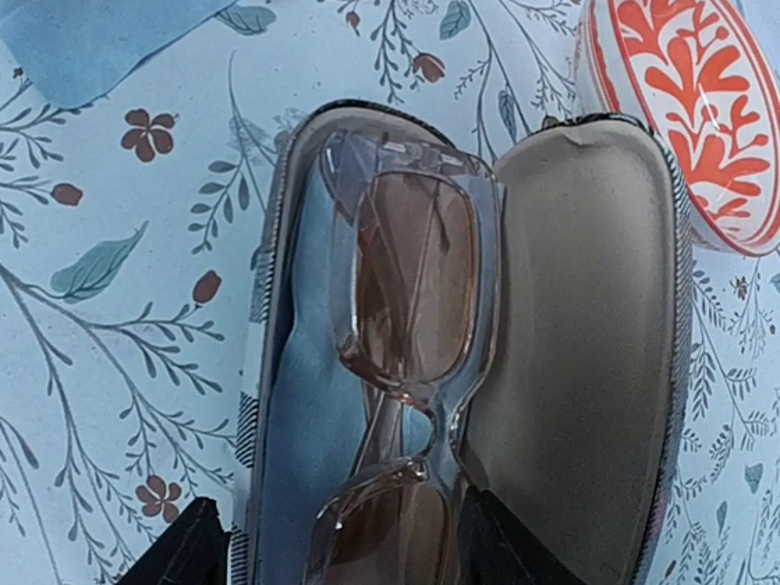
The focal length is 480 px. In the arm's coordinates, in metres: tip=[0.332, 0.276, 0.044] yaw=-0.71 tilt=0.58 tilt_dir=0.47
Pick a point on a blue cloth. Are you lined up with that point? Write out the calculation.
Blue cloth: at (78, 13)
Spot straight below the gripper: (342, 518)
Offset right in the image ≈ -0.076 m
Offset up in the image ≈ 0.140 m
Image right, in the arm's axes = (cos(yaw), sin(yaw)) = (cos(-0.71), sin(-0.71)) = (0.758, -0.652)
Image up, in the arm's axes = (-sin(yaw), cos(yaw)) = (0.652, 0.758)
Move = offset right × image right + offset up × image up = -0.076 × (0.758, -0.652) + 0.140 × (0.652, 0.758) = (0.034, 0.156) m
Target = tip + move = (0.332, 0.276) + (0.034, 0.156) = (0.366, 0.432) m
Length of the move = √(0.034² + 0.156²) = 0.160 m
Lined up (within 0.02 m)? 0.160 ≥ 0.02, so no
